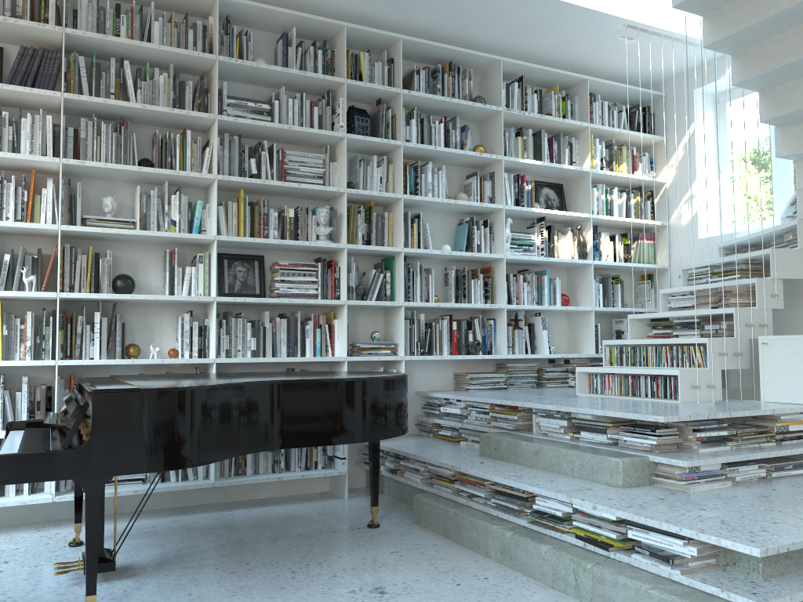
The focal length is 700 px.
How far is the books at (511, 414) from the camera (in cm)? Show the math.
Edges: (490, 412), (532, 414)
True size ≈ 25.3 cm
Size in the image = sqrt((532 - 490)^2 + (414 - 412)^2) = 42 px
Distance = focal length * true size / size in the image = 700 * 25.3 / 42 = 421.7 cm
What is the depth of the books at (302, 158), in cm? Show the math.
Edges: (284, 158), (324, 158)
True size ≈ 26.2 cm
Size in the image = 324 - 284 = 40 px
Distance = focal length * true size / size in the image = 700 * 26.2 / 40 = 458.5 cm
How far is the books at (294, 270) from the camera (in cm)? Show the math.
Edges: (270, 269), (317, 269)
True size ≈ 31.1 cm
Size in the image = 317 - 270 = 47 px
Distance = focal length * true size / size in the image = 700 * 31.1 / 47 = 463.2 cm
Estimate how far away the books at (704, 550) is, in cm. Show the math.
Edges: (643, 545), (723, 549)
True size ≈ 28.5 cm
Size in the image = sqrt((723 - 643)^2 + (549 - 545)^2) = 80 px
Distance = focal length * true size / size in the image = 700 * 28.5 / 80 = 249.4 cm
